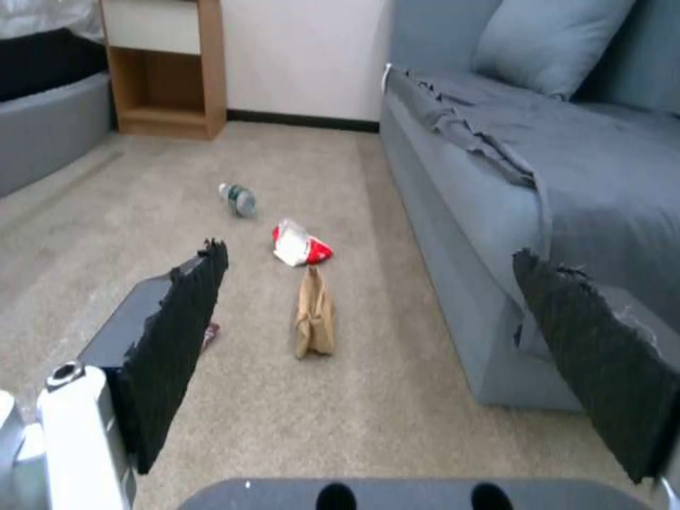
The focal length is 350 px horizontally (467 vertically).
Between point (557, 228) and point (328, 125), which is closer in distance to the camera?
point (557, 228)

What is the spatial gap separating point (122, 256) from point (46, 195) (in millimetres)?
427

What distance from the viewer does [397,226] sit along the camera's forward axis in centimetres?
109.1

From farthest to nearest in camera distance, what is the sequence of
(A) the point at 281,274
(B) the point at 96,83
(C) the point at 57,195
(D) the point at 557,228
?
(B) the point at 96,83 → (C) the point at 57,195 → (A) the point at 281,274 → (D) the point at 557,228

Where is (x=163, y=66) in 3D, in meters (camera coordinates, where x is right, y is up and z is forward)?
(-0.877, 0.708, 1.695)

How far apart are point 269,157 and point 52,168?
0.740m

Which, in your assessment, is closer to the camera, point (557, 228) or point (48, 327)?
point (557, 228)

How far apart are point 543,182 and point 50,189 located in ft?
4.357

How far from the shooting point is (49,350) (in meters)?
0.609

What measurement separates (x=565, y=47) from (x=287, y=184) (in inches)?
37.46

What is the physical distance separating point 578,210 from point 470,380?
0.301 meters

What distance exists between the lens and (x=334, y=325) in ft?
2.396

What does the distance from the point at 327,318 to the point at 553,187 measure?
435mm

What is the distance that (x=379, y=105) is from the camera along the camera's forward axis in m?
1.851

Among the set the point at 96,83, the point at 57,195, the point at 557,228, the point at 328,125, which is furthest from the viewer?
the point at 328,125

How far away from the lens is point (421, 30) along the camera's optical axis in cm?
158.5

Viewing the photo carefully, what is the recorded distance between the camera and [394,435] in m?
0.552

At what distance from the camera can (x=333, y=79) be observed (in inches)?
70.85

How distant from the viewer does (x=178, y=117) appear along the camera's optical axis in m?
1.548

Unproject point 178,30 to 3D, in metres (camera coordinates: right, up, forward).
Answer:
(-0.658, 0.693, 1.389)

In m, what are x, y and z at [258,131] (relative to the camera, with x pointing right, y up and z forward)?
(-0.411, 0.473, 1.726)

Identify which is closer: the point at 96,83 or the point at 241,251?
the point at 241,251

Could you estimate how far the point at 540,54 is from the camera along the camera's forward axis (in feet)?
3.613
